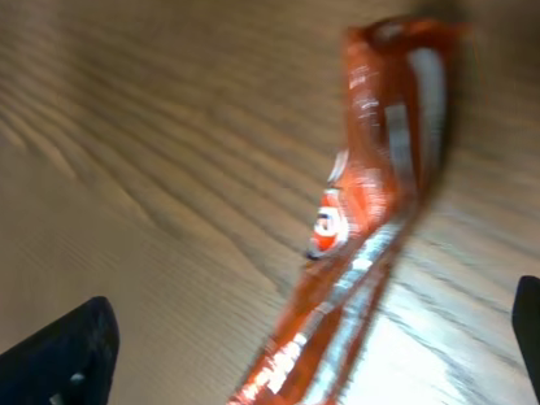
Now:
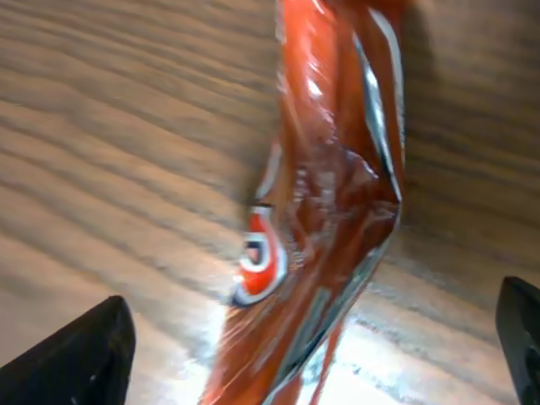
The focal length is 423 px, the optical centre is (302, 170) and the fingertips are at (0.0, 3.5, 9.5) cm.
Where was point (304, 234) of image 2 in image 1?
[360, 210]
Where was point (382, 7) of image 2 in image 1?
[427, 47]
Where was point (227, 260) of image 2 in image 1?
[307, 225]
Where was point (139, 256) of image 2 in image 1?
[249, 216]
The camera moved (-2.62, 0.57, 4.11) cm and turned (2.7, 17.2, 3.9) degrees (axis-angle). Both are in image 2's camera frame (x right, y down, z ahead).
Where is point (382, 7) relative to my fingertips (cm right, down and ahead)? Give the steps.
Same point in image 1: (427, 47)
Lens distortion: small
Without the rotation = (427, 47) rotated by (-2.7, -17.2, -3.9) degrees = (288, 69)
Shift in x = 288 - 382 = -94 px
Pixels from centre = 288 - 302 = -14 px
Depth = (focal length × move right - pixels from centre × move ahead) / shift = (423 × (-2.62) - (-14) × 4.11) / (-94) = (-1108.26 - (-57.54)) / (-94) = -1050.72 / (-94) = 11.2 cm
Right of the camera = (x - centre x) × depth / focal length = (382 - 302) × 11.2 / 423 = 2.1 cm
Down from the camera = (y - centre y) × depth / focal length = (7 - 170) × 11.2 / 423 = -4.3 cm
Offset = (right, down, depth) - fingertips = (2.1, -4.3, 11.2) - (0.0, 3.5, 9.5) = (2.1, -7.8, 1.7) cm
If I closed now, would that point be between the fingertips? no
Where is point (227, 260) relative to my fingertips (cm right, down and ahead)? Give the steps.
Same point in image 1: (307, 225)
Lens distortion: small
Without the rotation = (307, 225) rotated by (-2.7, -17.2, -3.9) degrees = (181, 252)
Shift in x = 181 - 227 = -46 px
Pixels from centre = 181 - 302 = -121 px
Depth = (focal length × move right - pixels from centre × move ahead) / shift = (423 × (-2.62) - (-121) × 4.11) / (-46) = (-1108.26 - (-497.31)) / (-46) = -610.95 / (-46) = 13.3 cm
Right of the camera = (x - centre x) × depth / focal length = (227 - 302) × 13.3 / 423 = -2.4 cm
Down from the camera = (y - centre y) × depth / focal length = (260 - 170) × 13.3 / 423 = 2.8 cm
Offset = (right, down, depth) - fingertips = (-2.4, 2.8, 13.3) - (0.0, 3.5, 9.5) = (-2.4, -0.7, 3.8) cm
If I closed now, would that point be between the fingertips? no
